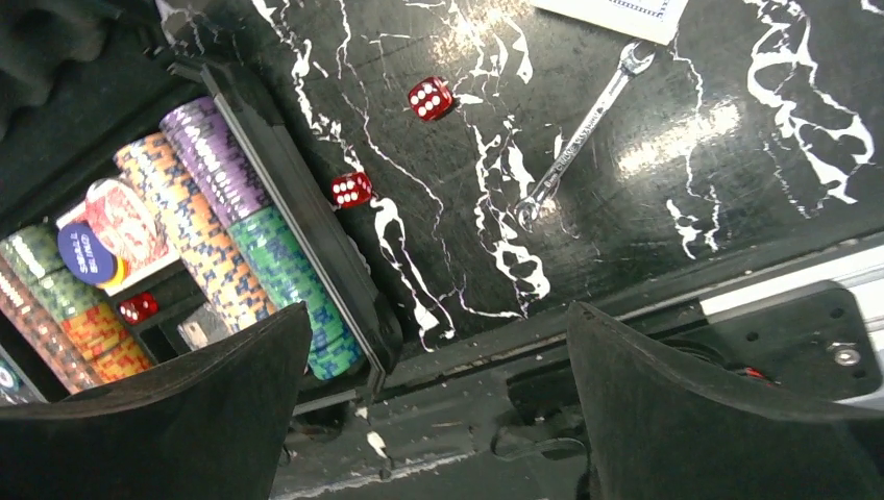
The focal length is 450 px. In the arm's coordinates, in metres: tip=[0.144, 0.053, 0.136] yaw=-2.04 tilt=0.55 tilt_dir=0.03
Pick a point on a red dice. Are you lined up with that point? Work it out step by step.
Red dice: at (351, 186)
Going straight down, the gripper lands at: (499, 204)
Offset right in the picture ≈ -0.085 m
Offset up in the picture ≈ 0.010 m
Picture right, in the arm's axes = (cos(yaw), sin(yaw)) = (cos(-2.04), sin(-2.04)) = (-0.452, -0.892)
Picture up, in the arm's axes = (-sin(yaw), cos(yaw)) = (0.892, -0.452)
Move = offset right × picture right + offset up × picture up = -0.085 × (-0.452, -0.892) + 0.010 × (0.892, -0.452) = (0.047, 0.071) m
Goal = tip + move = (0.144, 0.053) + (0.047, 0.071) = (0.191, 0.124) m
Length of the move = √(0.047² + 0.071²) = 0.085 m
Lined up (within 0.02 m)? 0.085 ≥ 0.02, so no
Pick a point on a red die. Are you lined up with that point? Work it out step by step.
Red die: at (431, 99)
Going straight down, the gripper lands at: (499, 204)
Offset right in the picture ≈ -0.039 m
Offset up in the picture ≈ 0.059 m
Picture right, in the arm's axes = (cos(yaw), sin(yaw)) = (cos(-2.04), sin(-2.04)) = (-0.452, -0.892)
Picture up, in the arm's axes = (-sin(yaw), cos(yaw)) = (0.892, -0.452)
Move = offset right × picture right + offset up × picture up = -0.039 × (-0.452, -0.892) + 0.059 × (0.892, -0.452) = (0.070, 0.008) m
Goal = tip + move = (0.144, 0.053) + (0.070, 0.008) = (0.214, 0.061) m
Length of the move = √(0.070² + 0.008²) = 0.070 m
Lined up (within 0.02 m)? 0.070 ≥ 0.02, so no
